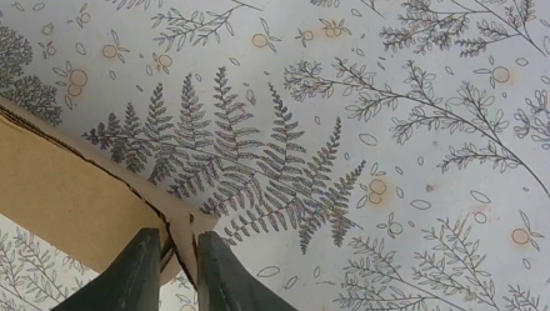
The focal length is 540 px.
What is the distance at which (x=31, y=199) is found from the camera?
16.4 cm

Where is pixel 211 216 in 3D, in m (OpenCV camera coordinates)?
(-0.035, 0.034, 0.297)

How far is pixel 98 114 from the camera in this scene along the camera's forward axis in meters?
0.304

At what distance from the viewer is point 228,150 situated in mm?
307

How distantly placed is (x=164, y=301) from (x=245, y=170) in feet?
0.282

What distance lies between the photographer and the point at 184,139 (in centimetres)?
30.6

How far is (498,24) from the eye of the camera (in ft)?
1.090

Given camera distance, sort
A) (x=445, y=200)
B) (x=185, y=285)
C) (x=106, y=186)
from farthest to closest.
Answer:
(x=445, y=200), (x=185, y=285), (x=106, y=186)

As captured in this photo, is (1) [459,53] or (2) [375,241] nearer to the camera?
(2) [375,241]

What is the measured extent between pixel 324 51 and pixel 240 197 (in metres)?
0.097

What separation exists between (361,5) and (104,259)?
0.745 feet

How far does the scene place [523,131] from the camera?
32.3 cm

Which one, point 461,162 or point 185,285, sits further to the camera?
point 461,162

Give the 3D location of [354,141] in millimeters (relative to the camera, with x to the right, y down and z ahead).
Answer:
(43, -7, 314)

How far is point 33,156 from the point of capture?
16.4 centimetres

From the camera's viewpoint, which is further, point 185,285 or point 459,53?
point 459,53

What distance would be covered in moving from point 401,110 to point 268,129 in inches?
2.95

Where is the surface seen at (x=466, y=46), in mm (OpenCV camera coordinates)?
(105, -61, 329)

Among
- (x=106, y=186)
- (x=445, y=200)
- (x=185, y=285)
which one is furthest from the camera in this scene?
(x=445, y=200)

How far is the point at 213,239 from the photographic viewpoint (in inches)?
5.19

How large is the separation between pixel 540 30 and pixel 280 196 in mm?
173

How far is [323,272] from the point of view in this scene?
0.300m
